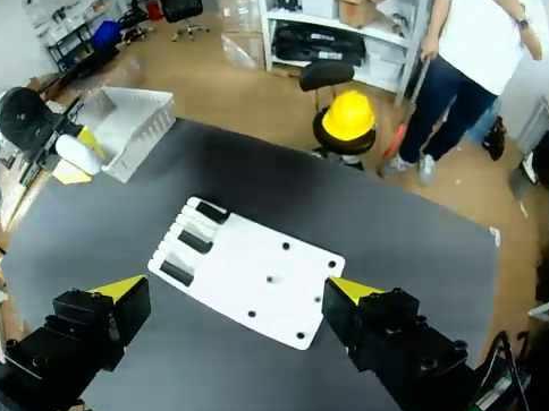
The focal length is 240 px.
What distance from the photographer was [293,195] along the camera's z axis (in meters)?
0.442

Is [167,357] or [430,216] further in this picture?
[430,216]

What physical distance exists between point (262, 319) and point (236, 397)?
140mm

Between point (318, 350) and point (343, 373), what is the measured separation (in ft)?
0.195

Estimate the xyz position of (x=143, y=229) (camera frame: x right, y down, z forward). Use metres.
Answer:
(-0.249, 0.048, 0.411)

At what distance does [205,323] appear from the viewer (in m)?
0.334

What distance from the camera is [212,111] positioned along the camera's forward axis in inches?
65.65

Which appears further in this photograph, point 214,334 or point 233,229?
point 233,229

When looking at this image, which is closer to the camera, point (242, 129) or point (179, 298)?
point (179, 298)

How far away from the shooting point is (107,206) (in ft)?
1.427

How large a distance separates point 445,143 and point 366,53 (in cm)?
92.3

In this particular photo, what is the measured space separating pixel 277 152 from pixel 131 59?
2.288 m

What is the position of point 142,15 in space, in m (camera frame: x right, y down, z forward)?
(-1.946, -2.994, 2.422)

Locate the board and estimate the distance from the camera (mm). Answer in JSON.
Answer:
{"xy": [268, 284], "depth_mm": 359}

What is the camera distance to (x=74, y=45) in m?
2.116

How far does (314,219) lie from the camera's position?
41.8 cm

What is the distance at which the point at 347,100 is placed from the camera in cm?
95.9

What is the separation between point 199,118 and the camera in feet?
5.376
